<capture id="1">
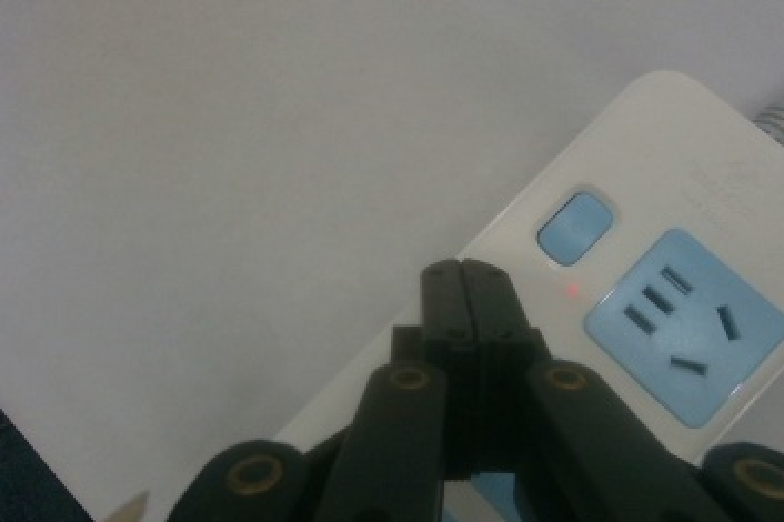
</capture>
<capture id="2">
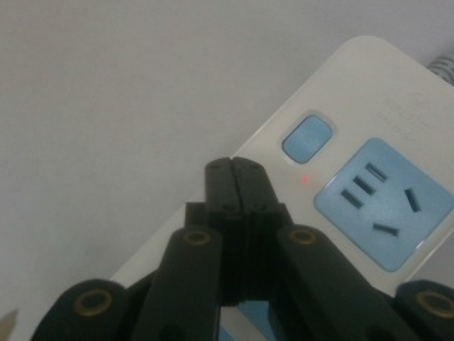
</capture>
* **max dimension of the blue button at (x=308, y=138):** 1.9cm
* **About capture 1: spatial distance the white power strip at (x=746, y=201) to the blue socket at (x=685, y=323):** 3.4cm
